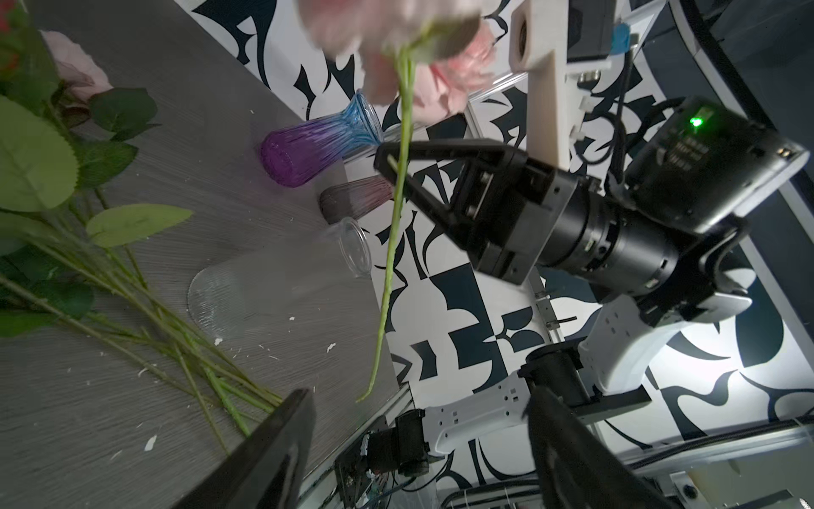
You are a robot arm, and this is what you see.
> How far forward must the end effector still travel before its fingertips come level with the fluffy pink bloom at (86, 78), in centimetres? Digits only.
22.7
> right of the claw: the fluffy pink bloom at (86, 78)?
no
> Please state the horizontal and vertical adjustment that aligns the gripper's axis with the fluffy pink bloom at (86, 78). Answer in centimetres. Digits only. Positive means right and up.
[-29.0, 9.6]
